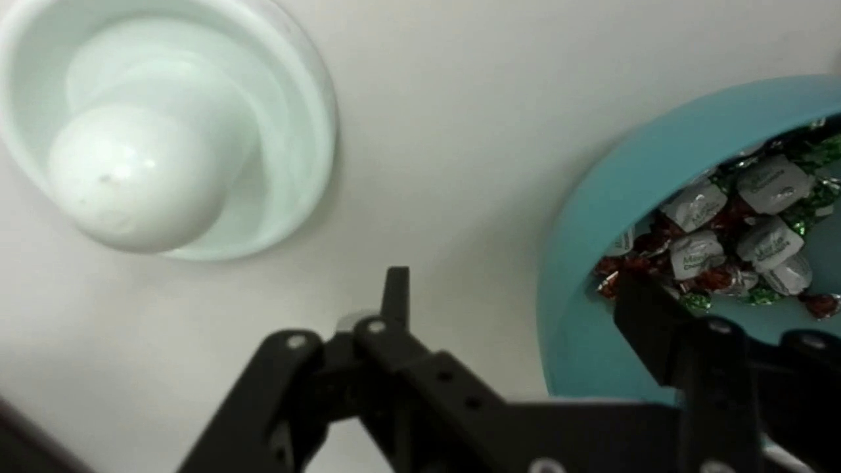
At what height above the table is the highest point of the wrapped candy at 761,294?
About 0.019 m
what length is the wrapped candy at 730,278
About 0.025 m
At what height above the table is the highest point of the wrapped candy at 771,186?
About 0.018 m
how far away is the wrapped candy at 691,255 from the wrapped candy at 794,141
About 0.061 m
